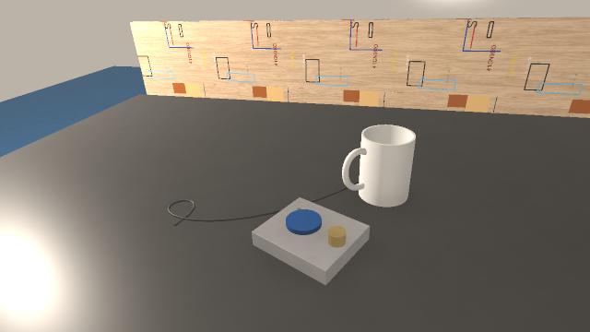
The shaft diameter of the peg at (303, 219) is 49 mm.
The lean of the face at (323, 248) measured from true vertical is 90 degrees.
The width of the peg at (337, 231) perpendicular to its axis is 23 mm.
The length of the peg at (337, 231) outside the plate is 16 mm.
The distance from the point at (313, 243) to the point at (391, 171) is 163 mm.
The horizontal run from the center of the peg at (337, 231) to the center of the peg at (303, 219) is 56 mm.
